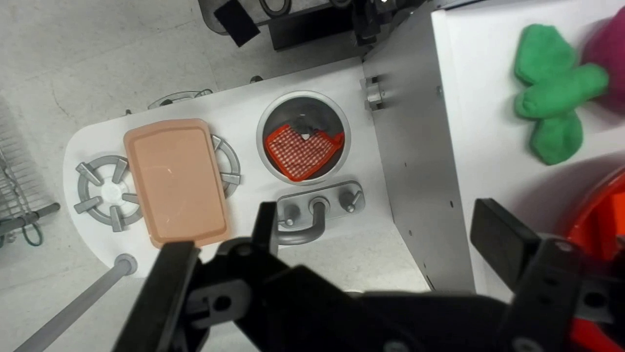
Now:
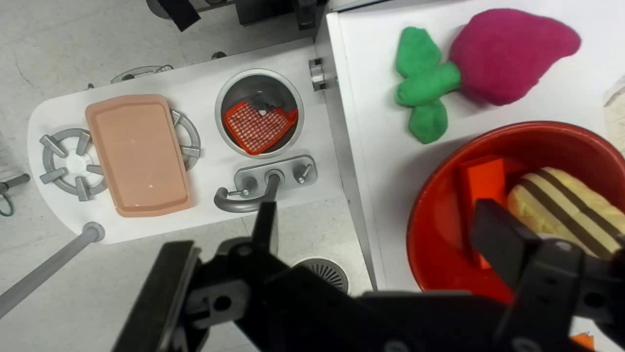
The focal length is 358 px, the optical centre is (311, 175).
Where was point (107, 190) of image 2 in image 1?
[142, 220]
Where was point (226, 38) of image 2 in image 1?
[259, 64]
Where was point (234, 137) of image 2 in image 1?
[275, 163]
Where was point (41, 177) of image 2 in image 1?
[75, 206]
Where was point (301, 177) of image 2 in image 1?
[350, 205]
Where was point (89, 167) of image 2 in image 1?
[124, 195]
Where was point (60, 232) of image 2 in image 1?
[87, 263]
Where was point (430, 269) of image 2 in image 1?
hidden
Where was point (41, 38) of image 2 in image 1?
[78, 69]
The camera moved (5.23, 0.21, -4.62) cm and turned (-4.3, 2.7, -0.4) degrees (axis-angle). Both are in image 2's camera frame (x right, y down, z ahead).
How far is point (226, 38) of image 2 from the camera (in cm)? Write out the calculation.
Match in image 1: (259, 64)
Lens distortion: small
Corrected for the turn = (259, 64) rotated by (4.3, -2.7, 0.4) degrees = (241, 32)
Parallax in x = 241 − 226 = 15 px
Pixels from centre = 241 − 311 = -70 px
Depth = (focal length × move right − pixels from centre × move ahead) / parallax = (358 × 5.23 − (-70) × (-4.62)) / 15 = (1872.34 − 323.4) / 15 = 1548.94 / 15 = 103.3 cm
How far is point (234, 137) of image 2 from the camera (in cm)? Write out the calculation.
Match in image 1: (275, 163)
Lens distortion: small
Corrected for the turn = (275, 163) rotated by (4.3, -2.7, 0.4) degrees = (258, 136)
Parallax in x = 258 − 234 = 24 px
Pixels from centre = 258 − 311 = -53 px
Depth = (focal length × move right − pixels from centre × move ahead) / parallax = (358 × 5.23 − (-53) × (-4.62)) / 24 = (1872.34 − 244.86) / 24 = 1627.48 / 24 = 67.8 cm
